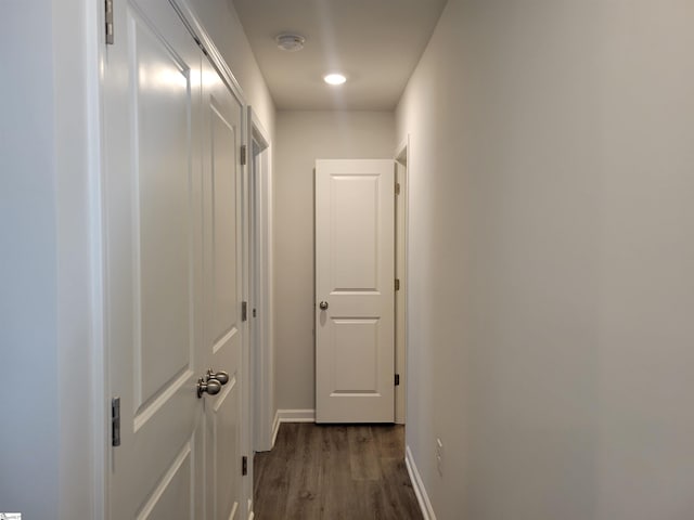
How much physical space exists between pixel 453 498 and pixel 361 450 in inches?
56.5

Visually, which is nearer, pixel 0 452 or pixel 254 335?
pixel 0 452

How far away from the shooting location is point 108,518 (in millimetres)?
895

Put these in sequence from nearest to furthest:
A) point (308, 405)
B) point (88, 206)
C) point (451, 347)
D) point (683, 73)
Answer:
point (683, 73) → point (88, 206) → point (451, 347) → point (308, 405)

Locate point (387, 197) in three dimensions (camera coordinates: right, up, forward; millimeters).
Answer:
(311, 476, 3674)

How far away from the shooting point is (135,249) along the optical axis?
1.03 meters

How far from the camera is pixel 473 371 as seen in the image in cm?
169

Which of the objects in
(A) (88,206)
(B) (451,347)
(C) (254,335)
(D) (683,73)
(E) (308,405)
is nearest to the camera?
(D) (683,73)

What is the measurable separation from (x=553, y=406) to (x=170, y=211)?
3.42 ft

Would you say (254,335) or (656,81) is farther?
(254,335)

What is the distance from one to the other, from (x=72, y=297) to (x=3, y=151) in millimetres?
240

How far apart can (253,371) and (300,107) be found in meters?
2.02

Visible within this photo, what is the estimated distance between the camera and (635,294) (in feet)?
2.56

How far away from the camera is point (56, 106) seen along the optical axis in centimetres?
73

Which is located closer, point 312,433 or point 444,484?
point 444,484

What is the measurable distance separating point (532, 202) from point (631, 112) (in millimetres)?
400

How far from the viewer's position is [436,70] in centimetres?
231

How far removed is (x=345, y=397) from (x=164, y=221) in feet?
9.29

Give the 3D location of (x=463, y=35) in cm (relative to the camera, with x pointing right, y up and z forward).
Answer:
(44, 86, 183)

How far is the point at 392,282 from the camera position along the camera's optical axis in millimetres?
3727

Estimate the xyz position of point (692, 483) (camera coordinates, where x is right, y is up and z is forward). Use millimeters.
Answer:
(479, -311, 667)

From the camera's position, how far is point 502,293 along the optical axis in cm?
140

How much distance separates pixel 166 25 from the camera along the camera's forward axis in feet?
4.00
